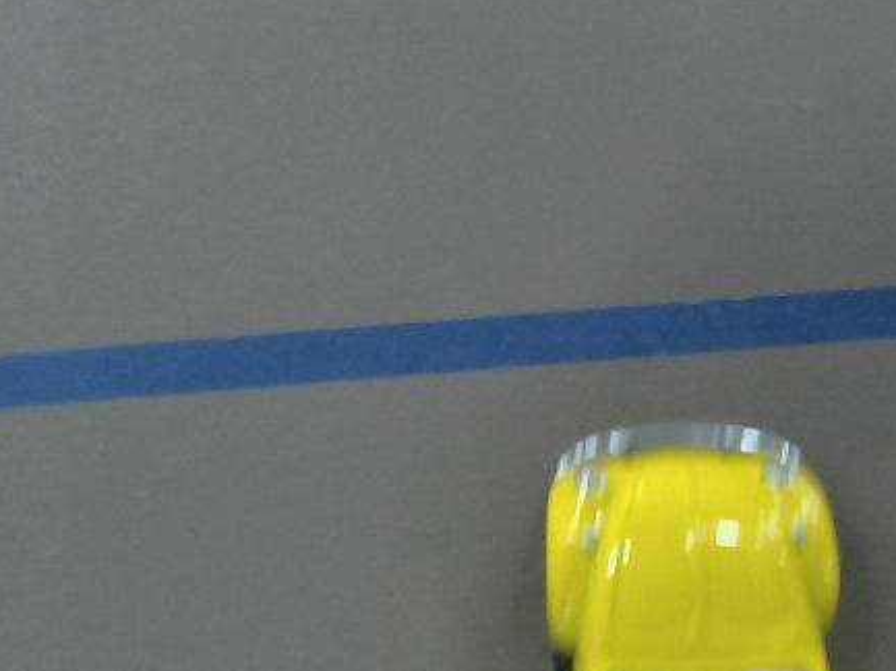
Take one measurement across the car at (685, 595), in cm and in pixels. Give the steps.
True size ≈ 4.8 cm
Opposite edges: (547, 595), (839, 595)
Apparent size = 839 - 547 = 292 px
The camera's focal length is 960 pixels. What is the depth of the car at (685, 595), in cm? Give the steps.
Distance = focal length · true size / apparent size = 960 · 4.8 / 292 = 15.8 cm
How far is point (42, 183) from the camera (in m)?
0.188
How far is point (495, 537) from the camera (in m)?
0.177
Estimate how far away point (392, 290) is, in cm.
18.6
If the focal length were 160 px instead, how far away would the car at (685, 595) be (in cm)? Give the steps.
Distance = focal length · true size / apparent size = 160 · 4.8 / 292 = 2.6 cm
